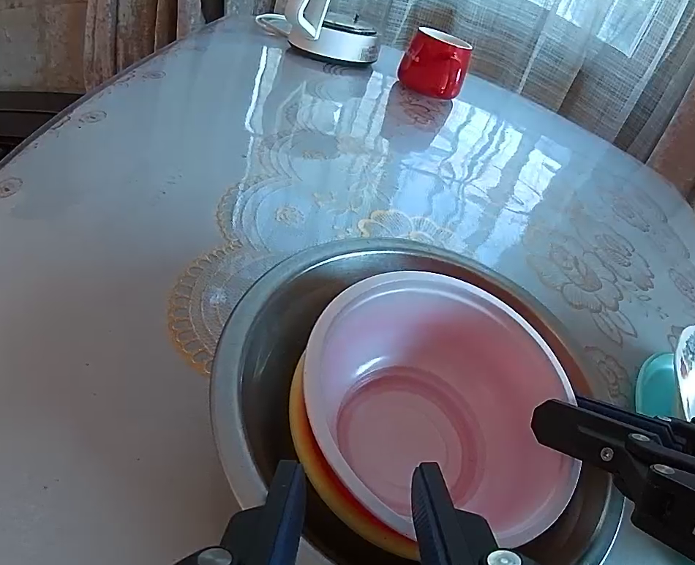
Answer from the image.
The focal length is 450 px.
> What's the depth of the steel basin @ (x=243, y=372) in this frame? Roughly is fine. Say it as you would aloud.
Fifteen centimetres
> The pale pink bowl @ (x=438, y=408) from the yellow bowl @ (x=301, y=429), distance? Roughly is fine. Say it as you would aloud.
Nine centimetres
> Is the pale pink bowl @ (x=438, y=408) further back in the scene than point (x=570, y=392)? (Y/N)
Y
> Tell me the distance from the camera to point (x=415, y=369). Roughly is fine. Say it as you would aloud.
Twenty centimetres
> Length of the straight line joining point (x=203, y=164) and the steel basin @ (x=243, y=372)? Roughly is fine. Say it as you would aloud.
Twenty-three centimetres
> If I'm looking through this camera, how far away is the yellow bowl @ (x=301, y=429)? Roughly is fine. Say it as you would aloud.
Fourteen centimetres
